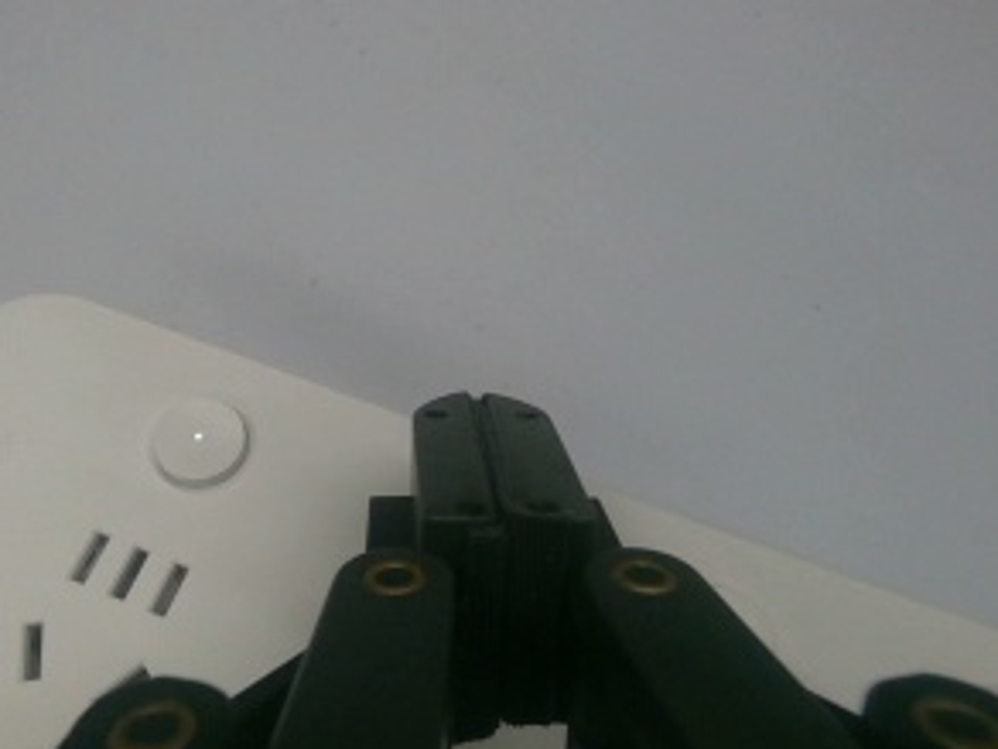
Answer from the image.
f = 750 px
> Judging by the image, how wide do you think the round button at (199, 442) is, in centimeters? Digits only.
1.4
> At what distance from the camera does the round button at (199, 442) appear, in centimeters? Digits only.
11.3
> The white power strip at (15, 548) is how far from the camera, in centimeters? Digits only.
10.6
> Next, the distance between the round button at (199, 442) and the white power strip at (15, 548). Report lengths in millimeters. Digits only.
30
